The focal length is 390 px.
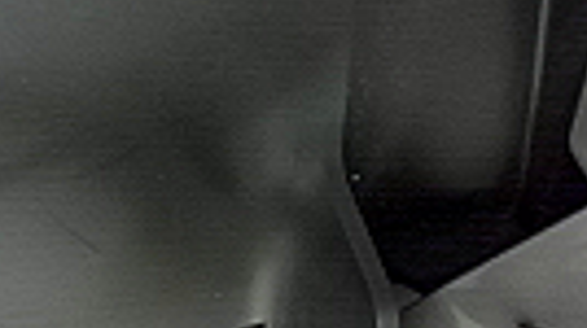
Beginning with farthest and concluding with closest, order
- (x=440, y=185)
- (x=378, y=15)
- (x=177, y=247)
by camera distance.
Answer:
(x=440, y=185) > (x=378, y=15) > (x=177, y=247)

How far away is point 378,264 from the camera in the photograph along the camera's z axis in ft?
0.50

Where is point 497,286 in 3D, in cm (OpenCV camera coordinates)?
(7.3, 4.4, 13.5)

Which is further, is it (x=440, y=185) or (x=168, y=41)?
(x=440, y=185)

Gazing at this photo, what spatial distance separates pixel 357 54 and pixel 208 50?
0.09 meters

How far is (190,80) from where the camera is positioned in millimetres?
133

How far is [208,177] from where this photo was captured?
0.470 ft

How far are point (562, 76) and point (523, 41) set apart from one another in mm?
35

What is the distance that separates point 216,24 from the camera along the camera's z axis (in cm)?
13.1

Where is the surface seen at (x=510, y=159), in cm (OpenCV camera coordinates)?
(15.3, -0.3, 27.0)

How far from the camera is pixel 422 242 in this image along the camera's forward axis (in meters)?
0.22

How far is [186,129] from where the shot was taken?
0.14 m

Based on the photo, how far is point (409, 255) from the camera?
204 mm

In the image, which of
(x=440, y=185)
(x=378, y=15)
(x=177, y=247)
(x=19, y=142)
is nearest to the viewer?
(x=19, y=142)

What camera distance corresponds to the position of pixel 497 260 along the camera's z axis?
132mm

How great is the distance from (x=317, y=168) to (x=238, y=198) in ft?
0.12

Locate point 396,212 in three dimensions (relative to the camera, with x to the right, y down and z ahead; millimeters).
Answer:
(63, 29, 235)

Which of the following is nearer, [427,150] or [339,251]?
[339,251]

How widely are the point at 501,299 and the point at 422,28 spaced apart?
147 mm

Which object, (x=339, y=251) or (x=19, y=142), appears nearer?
(x=19, y=142)

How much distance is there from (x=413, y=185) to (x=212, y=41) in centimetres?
15.4

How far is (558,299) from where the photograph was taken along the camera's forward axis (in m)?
0.12

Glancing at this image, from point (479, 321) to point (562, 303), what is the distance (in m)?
0.03
